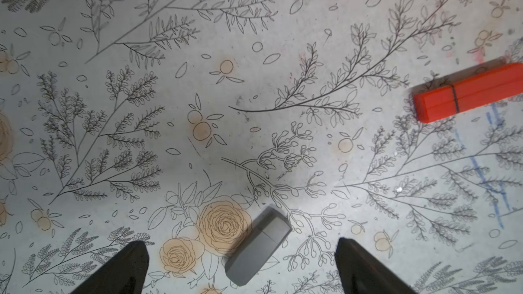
What's the planar correction from the current tool axis to the red drive located at (472, 91) (cm)? Use signs: + is right and down.
Answer:
13, -6
Along the approach axis only, how far from the fingertips to the red drive located at (472, 91) (cm)?
Answer:
5
Is the arm lined up on the grey drive located at (258, 246), give or take 2 centimetres? Write 1 for yes and 0 for no.
Answer:
0
Is the grey drive located at (258, 246) still farther away than 5 centimetres along the line the tool tip is pointing? Write 1 for yes and 0 for no.
Answer:
0
